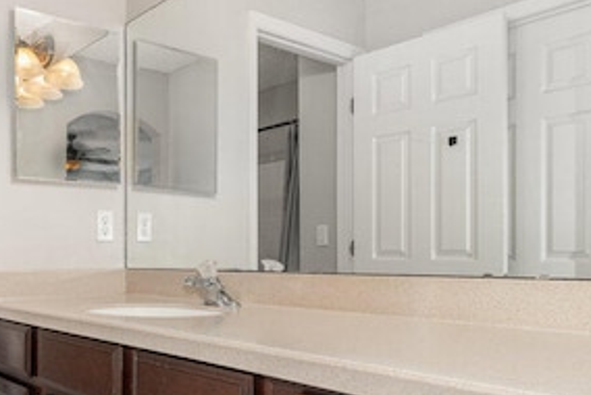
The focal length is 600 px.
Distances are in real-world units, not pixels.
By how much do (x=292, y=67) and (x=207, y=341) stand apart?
101 cm

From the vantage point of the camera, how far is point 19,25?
187 centimetres

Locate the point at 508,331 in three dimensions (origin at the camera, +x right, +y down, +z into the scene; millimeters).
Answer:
(391, 262, 1262)

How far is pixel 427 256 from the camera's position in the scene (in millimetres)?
1471

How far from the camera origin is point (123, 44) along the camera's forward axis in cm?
225

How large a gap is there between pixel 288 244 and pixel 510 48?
0.72 meters

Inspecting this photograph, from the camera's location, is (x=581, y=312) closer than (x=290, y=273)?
Yes

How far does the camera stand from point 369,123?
1624 millimetres

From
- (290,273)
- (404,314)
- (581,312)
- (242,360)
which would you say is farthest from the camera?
(290,273)

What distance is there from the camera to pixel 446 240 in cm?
145

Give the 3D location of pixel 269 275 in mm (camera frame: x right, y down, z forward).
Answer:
(-86, 232, 1783)

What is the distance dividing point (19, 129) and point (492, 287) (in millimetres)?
1443

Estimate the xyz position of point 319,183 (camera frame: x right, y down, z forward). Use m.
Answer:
(0.05, -0.03, 1.72)

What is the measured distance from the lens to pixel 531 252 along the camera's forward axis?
134cm

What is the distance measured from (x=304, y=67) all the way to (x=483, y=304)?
2.62ft

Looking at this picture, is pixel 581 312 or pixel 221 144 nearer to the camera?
pixel 581 312

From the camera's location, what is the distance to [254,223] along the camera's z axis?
1857mm

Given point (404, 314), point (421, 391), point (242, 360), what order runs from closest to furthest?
point (421, 391)
point (242, 360)
point (404, 314)

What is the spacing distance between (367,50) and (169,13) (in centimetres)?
85

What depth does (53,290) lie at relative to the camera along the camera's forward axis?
1.90 meters

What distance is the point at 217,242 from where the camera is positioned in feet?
6.43

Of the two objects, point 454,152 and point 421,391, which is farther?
point 454,152

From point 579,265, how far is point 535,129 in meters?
0.28
